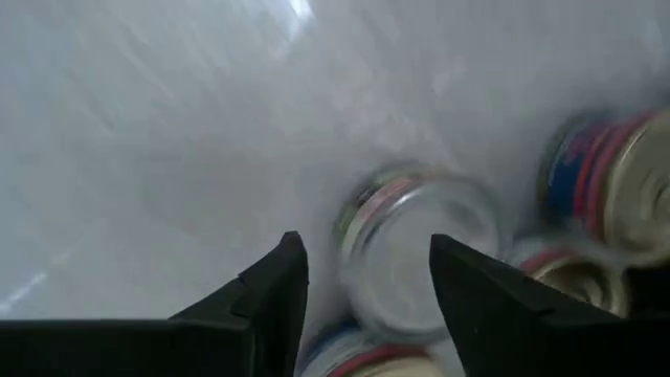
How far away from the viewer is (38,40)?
0.403 feet

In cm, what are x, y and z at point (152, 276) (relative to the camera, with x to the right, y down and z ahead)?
(-8.6, 4.0, 15.5)

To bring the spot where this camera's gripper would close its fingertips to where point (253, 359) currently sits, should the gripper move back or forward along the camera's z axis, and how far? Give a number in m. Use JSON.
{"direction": "back", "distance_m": 0.047}

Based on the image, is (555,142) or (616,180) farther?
(555,142)

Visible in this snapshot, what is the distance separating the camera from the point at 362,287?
163mm

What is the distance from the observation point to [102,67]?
0.427 feet

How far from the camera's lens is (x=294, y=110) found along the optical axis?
0.507 ft

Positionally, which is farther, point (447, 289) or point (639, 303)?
point (639, 303)

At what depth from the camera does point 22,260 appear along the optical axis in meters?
0.139

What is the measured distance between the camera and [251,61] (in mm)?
144

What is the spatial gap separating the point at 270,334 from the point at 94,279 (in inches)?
4.77

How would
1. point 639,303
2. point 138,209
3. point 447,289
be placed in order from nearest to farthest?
point 447,289
point 138,209
point 639,303

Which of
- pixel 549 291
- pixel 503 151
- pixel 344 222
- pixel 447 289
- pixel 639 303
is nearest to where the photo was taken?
pixel 549 291

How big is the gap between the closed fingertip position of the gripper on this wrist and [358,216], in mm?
56

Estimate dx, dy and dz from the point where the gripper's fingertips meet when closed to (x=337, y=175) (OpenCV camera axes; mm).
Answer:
(-11, -26, 59)

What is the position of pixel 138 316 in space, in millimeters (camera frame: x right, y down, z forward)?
(-94, 59, 157)

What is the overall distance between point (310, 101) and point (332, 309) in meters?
0.111

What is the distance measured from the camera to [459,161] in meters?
0.185

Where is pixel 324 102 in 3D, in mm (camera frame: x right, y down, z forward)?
(-7, -41, 157)

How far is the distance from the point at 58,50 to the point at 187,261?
0.098m

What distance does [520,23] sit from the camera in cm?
17.6

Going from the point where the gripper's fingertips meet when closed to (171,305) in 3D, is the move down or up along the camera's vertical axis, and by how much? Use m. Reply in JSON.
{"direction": "down", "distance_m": 0.036}

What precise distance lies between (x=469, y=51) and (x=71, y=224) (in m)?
0.200

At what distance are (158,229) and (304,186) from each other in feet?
0.224

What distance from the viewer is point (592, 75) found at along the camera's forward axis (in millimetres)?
197

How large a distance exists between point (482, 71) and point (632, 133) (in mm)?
77
